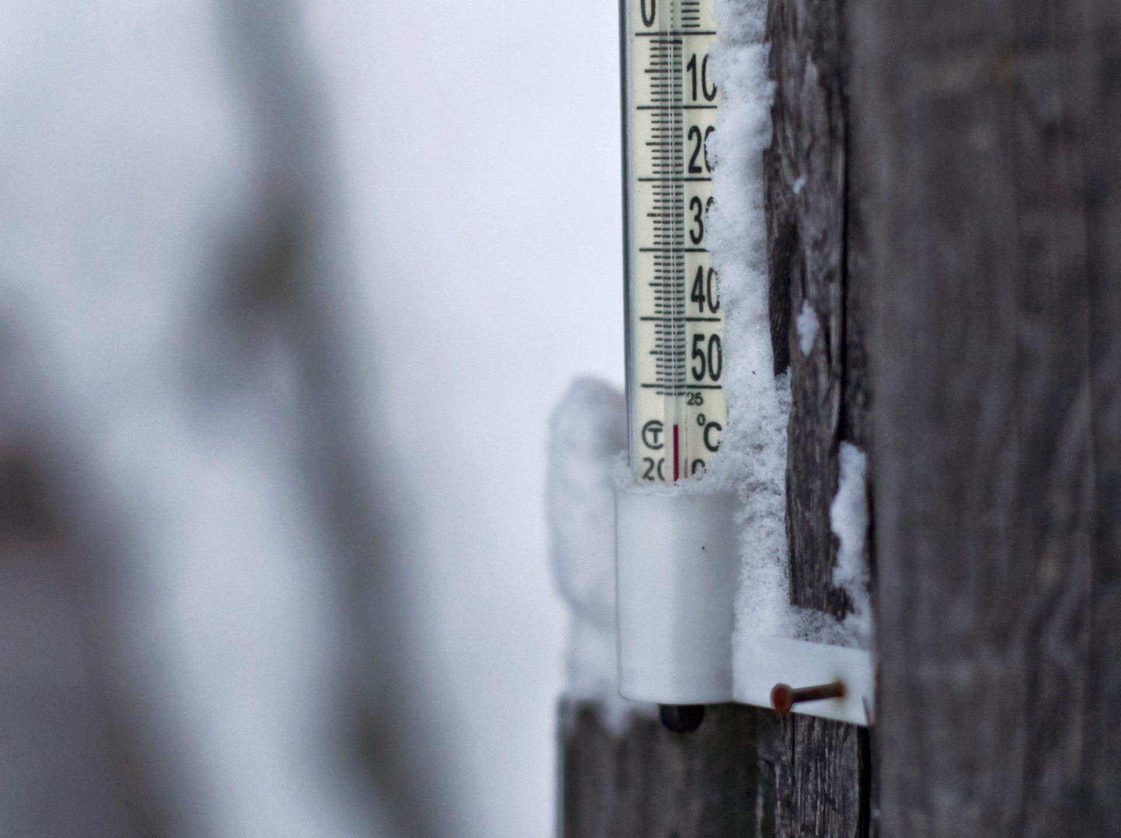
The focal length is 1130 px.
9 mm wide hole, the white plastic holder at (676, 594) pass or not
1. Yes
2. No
2.
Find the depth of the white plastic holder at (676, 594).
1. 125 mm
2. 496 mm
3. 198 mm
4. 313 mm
3.
